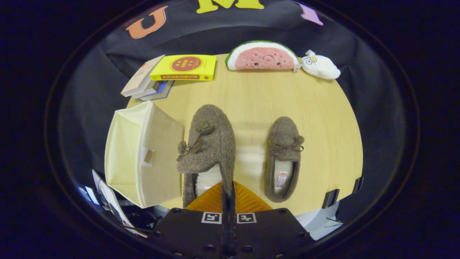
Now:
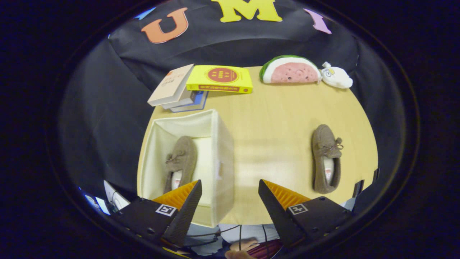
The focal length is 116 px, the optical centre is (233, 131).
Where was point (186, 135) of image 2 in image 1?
hidden
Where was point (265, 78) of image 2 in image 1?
[230, 64]
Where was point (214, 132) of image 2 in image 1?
[144, 122]
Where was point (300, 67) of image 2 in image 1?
[270, 52]
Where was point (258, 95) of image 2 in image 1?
[219, 83]
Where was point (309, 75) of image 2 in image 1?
[282, 61]
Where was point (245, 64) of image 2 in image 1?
[218, 52]
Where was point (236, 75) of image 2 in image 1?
[200, 63]
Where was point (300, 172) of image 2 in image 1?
[249, 170]
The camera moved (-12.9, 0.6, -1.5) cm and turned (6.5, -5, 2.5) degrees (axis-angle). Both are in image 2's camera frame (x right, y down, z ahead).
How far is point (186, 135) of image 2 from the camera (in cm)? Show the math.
Same point in image 1: hidden, so can't triangulate
Estimated depth ≈ 34.0 cm
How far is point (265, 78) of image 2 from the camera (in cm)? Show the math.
Same point in image 1: (230, 64)
Lens distortion: too large to triangulate
Estimated depth ≈ 43.1 cm
